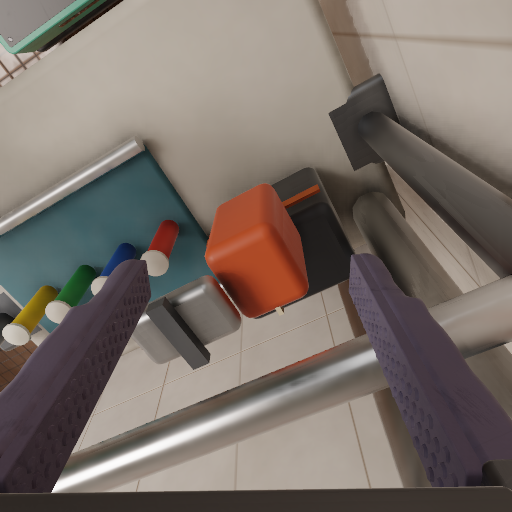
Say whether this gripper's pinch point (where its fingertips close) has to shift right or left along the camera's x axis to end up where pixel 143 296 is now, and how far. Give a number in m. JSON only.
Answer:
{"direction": "left", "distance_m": 0.040}

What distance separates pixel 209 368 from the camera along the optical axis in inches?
52.47

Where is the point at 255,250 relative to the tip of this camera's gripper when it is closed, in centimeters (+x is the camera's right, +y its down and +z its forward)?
(0.3, -1.2, 12.9)

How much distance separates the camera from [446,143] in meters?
0.360

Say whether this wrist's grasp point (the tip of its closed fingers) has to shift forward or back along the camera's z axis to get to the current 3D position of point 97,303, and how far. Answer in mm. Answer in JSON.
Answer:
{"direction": "back", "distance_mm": 38}

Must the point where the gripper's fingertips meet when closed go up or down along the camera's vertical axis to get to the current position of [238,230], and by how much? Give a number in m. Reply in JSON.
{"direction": "up", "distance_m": 0.027}

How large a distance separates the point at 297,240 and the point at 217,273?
0.088 meters

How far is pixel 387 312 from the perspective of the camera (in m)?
0.122

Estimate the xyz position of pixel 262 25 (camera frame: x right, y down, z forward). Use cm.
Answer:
(0.7, -24.7, 44.4)

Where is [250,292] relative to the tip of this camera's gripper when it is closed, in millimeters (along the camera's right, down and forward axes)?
(-1, 20, 147)

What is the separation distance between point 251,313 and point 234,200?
0.104 metres

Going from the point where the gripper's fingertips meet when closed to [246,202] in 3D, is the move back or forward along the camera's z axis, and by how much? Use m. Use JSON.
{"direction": "forward", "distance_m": 0.178}

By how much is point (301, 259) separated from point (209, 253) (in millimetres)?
79

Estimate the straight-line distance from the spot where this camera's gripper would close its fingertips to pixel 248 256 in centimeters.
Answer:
13.2

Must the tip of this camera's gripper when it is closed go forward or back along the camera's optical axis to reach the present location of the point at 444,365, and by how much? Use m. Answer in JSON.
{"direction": "back", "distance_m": 0.071}

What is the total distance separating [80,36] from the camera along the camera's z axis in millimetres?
452

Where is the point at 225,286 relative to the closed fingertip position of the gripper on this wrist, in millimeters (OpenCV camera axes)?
(-20, 15, 147)

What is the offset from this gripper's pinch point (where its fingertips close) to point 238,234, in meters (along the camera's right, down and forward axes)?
(-0.010, -0.024, 0.132)

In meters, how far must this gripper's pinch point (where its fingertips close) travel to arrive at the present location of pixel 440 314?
0.095

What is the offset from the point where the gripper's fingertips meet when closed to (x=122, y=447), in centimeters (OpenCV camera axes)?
(-7.3, 10.0, 6.6)
